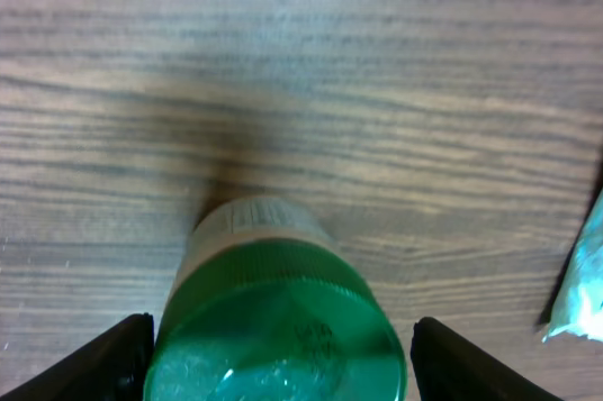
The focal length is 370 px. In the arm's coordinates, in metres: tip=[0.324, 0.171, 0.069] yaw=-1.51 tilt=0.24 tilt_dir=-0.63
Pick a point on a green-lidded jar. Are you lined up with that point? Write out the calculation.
Green-lidded jar: at (278, 336)
Going straight down, the gripper lands at: (285, 334)
Error right in the picture ≈ -0.003 m
Error up in the picture ≈ 0.012 m
Picture right, in the arm's axes = (cos(yaw), sin(yaw)) = (cos(-1.51), sin(-1.51)) = (0.061, -0.998)
Picture up, in the arm's axes = (-sin(yaw), cos(yaw)) = (0.998, 0.061)
Move = error right × picture right + error up × picture up = -0.003 × (0.061, -0.998) + 0.012 × (0.998, 0.061) = (0.012, 0.004) m
New position = tip + move = (0.324, 0.171) + (0.012, 0.004) = (0.336, 0.175) m
Length of the move = √(0.012² + 0.004²) = 0.013 m
Lined up (within 0.02 m)? 0.013 < 0.02, so yes
